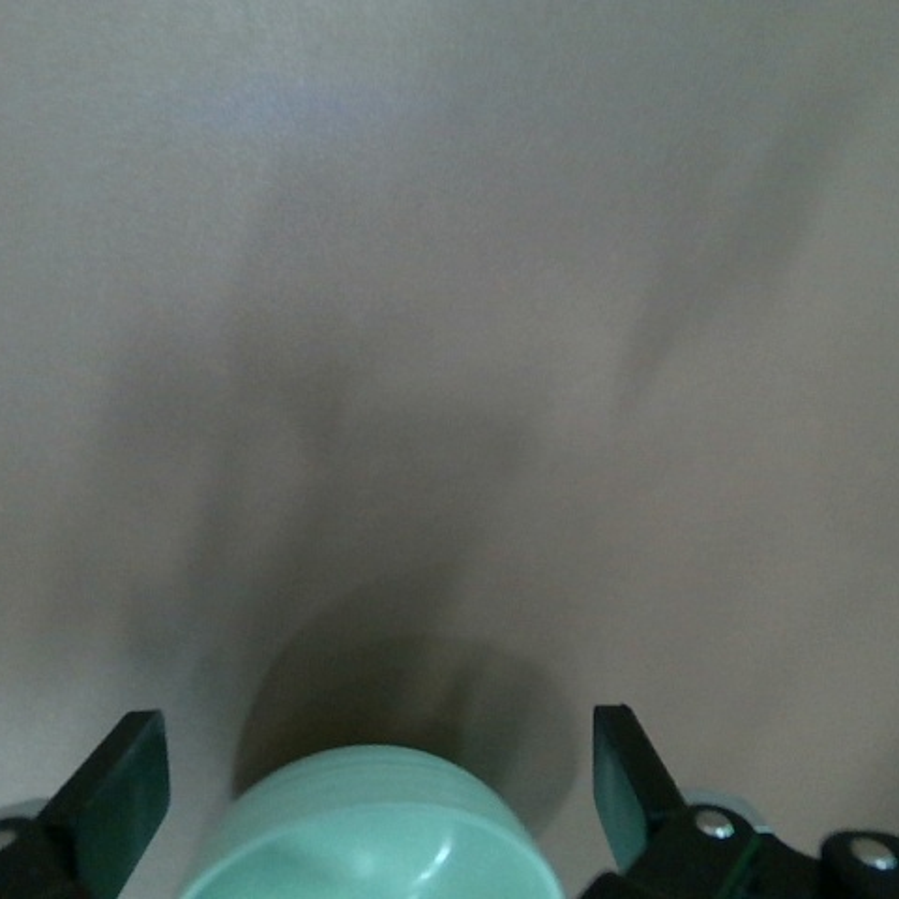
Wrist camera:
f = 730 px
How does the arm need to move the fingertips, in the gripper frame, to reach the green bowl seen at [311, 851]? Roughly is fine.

Left 3 cm, down 9 cm, forward 8 cm.

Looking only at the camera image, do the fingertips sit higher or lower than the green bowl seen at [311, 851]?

Higher.

